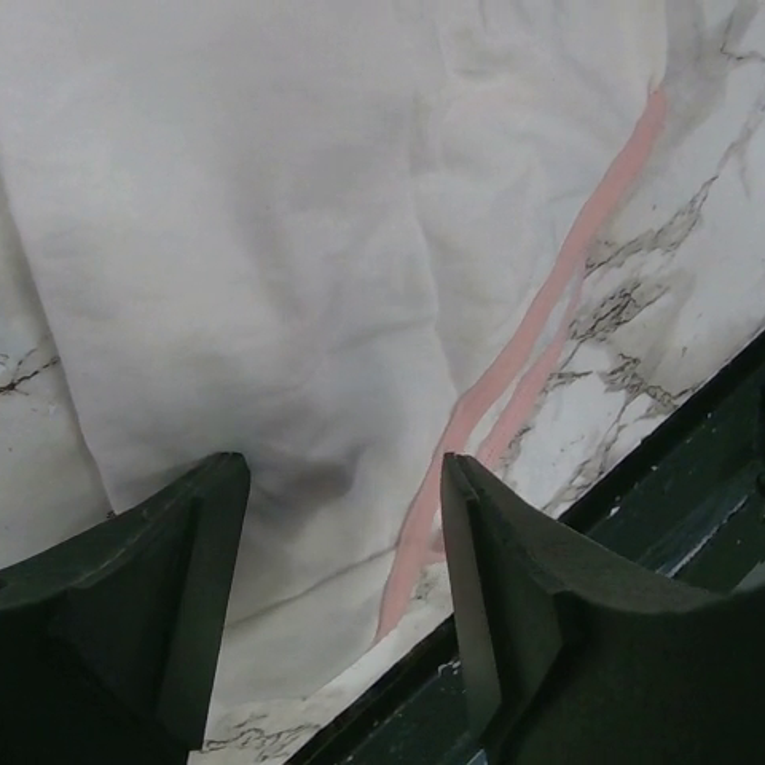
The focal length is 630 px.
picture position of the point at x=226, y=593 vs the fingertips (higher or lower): lower
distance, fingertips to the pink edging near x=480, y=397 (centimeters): 6.1
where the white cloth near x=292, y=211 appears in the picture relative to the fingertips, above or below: above
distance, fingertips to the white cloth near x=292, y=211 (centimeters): 6.1
